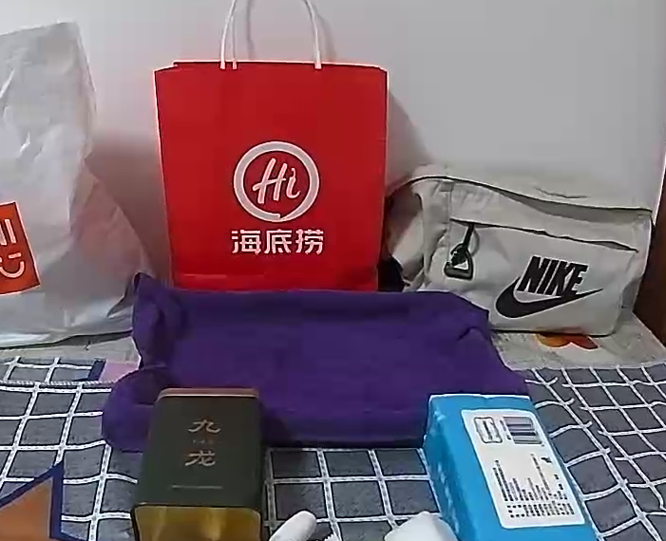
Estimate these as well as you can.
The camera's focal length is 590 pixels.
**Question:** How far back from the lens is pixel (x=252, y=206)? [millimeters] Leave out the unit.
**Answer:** 597

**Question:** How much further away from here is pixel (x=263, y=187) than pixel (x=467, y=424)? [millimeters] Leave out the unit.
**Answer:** 180

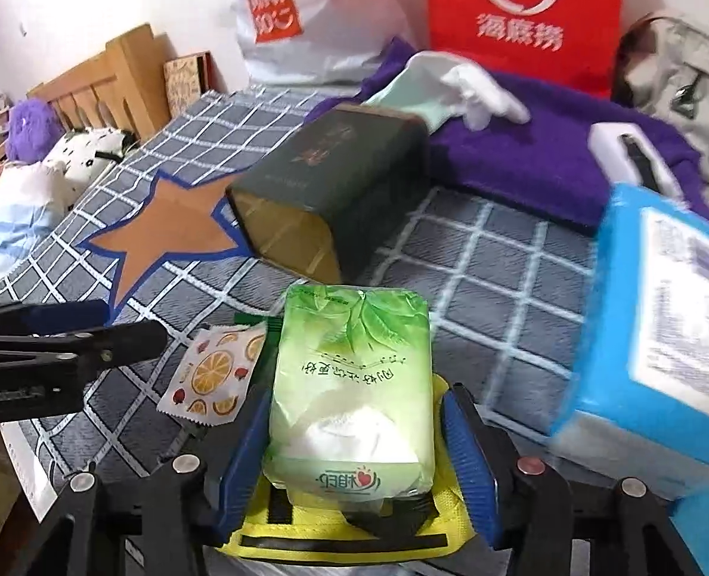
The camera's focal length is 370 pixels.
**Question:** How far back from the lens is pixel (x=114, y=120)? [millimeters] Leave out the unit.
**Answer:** 947

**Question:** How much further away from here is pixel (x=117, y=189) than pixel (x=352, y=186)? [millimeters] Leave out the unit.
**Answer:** 147

